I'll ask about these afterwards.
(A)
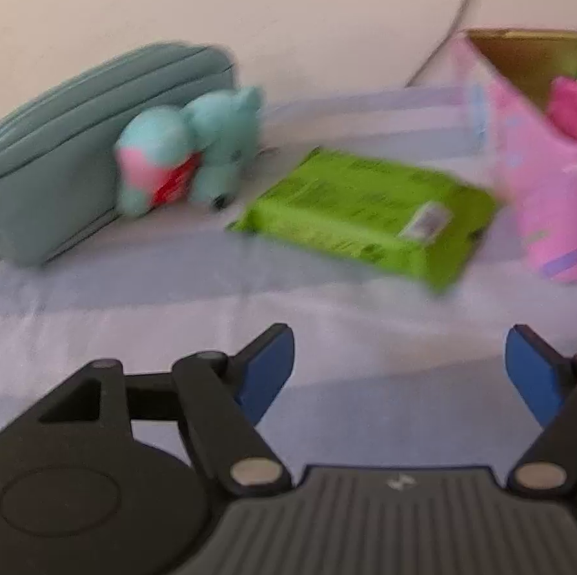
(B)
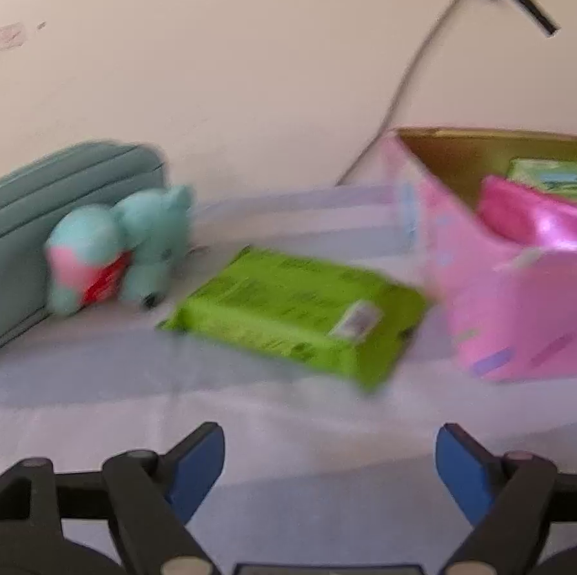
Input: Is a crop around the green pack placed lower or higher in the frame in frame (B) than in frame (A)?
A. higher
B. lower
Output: B
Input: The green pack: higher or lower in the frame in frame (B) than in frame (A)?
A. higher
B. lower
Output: B
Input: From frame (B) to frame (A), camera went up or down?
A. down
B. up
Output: A
